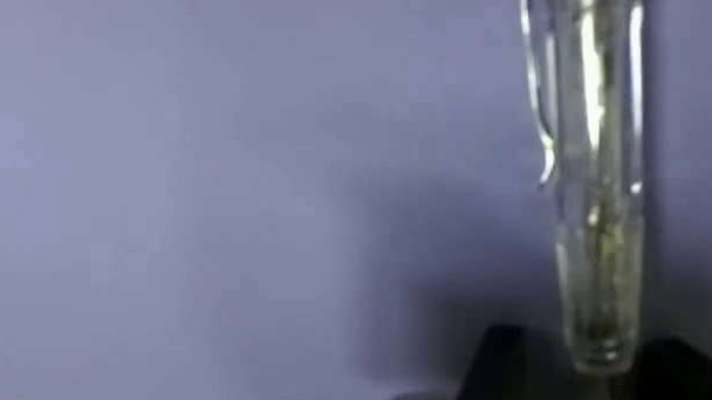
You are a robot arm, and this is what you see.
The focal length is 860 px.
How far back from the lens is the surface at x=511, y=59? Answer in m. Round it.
0.15 metres
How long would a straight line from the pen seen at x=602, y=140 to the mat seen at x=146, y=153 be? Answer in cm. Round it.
8 centimetres
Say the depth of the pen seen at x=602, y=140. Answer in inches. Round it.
6 inches
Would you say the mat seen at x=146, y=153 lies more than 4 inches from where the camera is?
Yes
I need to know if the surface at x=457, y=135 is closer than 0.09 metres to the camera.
No
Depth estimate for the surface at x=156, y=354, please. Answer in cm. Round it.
18 centimetres
